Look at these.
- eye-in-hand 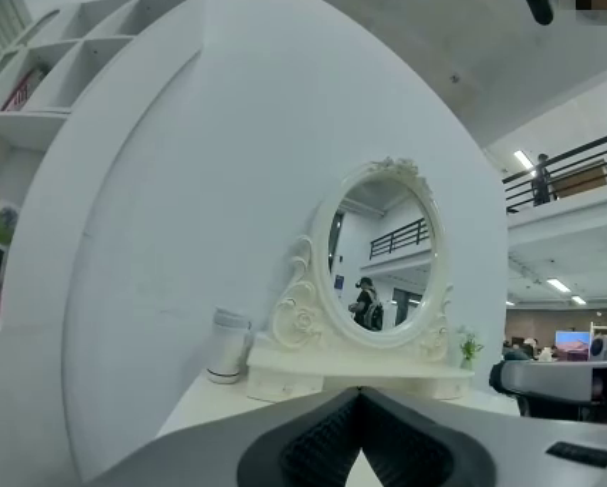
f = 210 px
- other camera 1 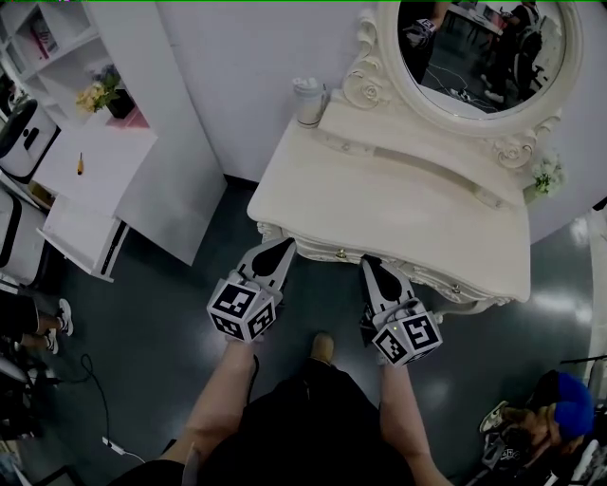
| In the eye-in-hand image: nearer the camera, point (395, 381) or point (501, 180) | Point (395, 381) |
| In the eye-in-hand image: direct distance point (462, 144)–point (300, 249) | 122 centimetres |
